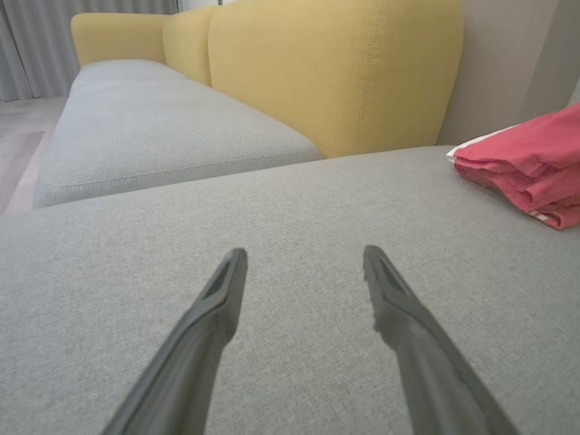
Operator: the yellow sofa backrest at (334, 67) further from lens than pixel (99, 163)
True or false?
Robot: true
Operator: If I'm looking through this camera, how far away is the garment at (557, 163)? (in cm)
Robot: 29.0 cm
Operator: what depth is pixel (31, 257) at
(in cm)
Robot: 24.6 cm
